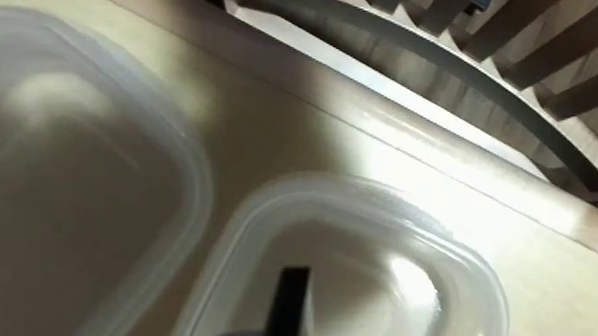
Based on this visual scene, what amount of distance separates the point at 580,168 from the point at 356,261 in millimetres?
340

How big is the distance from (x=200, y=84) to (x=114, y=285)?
0.124 metres

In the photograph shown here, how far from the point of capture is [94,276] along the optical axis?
387 millimetres

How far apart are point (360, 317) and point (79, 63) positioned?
20.8 cm

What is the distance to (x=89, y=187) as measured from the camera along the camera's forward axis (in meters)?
0.386

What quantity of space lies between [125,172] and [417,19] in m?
0.322

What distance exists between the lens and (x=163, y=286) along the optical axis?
0.379 meters

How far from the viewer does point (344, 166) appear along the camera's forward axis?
1.280 ft

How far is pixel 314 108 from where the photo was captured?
39.0 centimetres

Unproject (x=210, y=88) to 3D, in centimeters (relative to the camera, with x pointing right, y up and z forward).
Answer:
(-4.9, 4.5, 39.0)

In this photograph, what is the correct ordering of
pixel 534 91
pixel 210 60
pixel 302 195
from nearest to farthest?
pixel 302 195 < pixel 210 60 < pixel 534 91

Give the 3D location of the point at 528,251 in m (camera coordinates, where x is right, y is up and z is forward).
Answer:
(0.139, -0.050, 0.390)

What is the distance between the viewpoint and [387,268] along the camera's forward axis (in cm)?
39.1

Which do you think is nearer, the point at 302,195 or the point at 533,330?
the point at 302,195

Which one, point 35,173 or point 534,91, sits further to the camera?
point 534,91

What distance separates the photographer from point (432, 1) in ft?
1.936

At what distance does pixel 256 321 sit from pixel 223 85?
5.44 inches

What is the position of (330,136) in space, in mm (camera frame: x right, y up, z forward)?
(19, 18, 390)

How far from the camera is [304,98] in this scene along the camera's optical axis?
39.0cm

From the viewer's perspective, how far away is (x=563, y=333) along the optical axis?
0.391 metres

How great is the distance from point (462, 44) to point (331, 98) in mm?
253

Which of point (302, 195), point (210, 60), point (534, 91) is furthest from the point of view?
point (534, 91)
